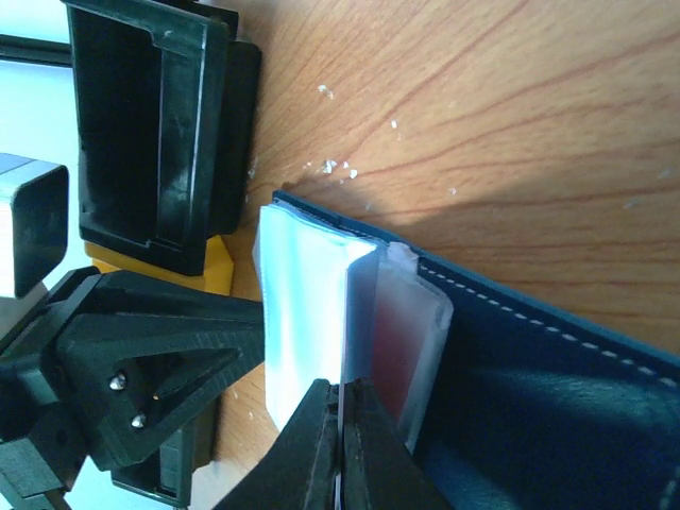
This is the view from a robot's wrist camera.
> The card holder at (x=553, y=425) and the point at (x=559, y=147): distance? Measure in mm. Say it as you would aloud.
Fifty millimetres
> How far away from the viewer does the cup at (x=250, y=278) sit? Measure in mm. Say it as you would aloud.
Not in frame
